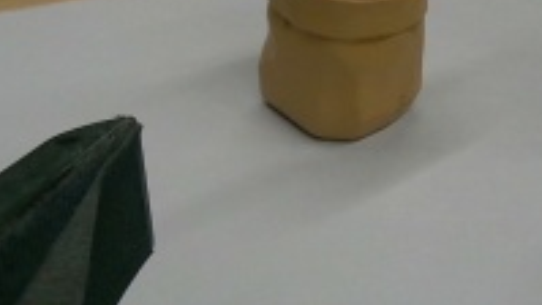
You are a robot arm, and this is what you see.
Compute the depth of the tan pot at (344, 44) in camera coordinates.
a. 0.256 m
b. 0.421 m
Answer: a
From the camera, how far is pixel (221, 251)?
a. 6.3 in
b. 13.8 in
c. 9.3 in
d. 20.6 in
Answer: c
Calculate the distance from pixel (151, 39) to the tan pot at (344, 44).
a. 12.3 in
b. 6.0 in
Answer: b
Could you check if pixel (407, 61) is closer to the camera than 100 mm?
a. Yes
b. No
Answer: b
